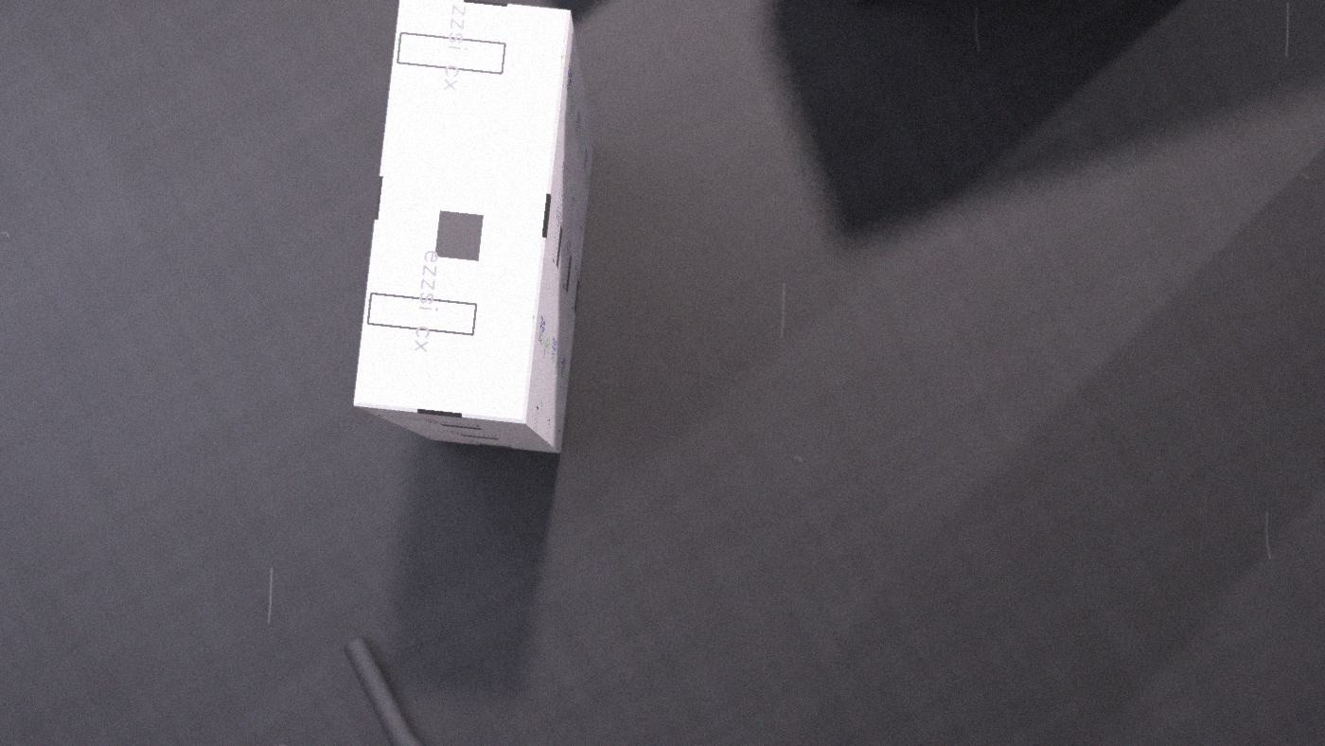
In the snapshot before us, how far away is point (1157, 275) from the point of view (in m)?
0.664

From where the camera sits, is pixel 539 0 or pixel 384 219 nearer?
pixel 384 219

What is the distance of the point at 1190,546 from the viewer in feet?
2.160

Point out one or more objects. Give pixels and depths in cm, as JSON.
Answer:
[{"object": "box", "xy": [478, 226], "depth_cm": 49.4}]

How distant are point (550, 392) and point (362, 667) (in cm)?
12.0

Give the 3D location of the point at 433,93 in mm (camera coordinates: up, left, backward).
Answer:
(58, 47, -496)

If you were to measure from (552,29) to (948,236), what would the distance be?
0.654 feet

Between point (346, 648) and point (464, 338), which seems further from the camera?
point (346, 648)

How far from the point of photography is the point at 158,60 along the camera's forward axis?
0.668 m

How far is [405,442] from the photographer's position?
66.1cm

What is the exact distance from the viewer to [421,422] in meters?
0.545

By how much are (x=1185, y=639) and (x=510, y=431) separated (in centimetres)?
22.1

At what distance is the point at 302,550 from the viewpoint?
659 millimetres

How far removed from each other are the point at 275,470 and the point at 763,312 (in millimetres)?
141

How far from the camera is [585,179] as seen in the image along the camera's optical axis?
25.09 inches

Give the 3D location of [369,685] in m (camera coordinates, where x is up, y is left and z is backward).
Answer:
(-0.085, 0.080, -0.650)

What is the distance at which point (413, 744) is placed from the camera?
0.649m

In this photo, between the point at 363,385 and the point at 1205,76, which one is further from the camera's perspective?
the point at 1205,76
